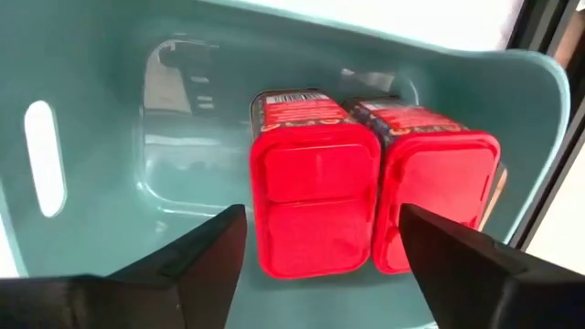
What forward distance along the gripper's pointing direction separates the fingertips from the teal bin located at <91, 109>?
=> 0.047 m
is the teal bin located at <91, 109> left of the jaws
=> yes
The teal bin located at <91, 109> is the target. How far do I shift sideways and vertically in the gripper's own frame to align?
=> 0.110 m left, then 0.031 m up
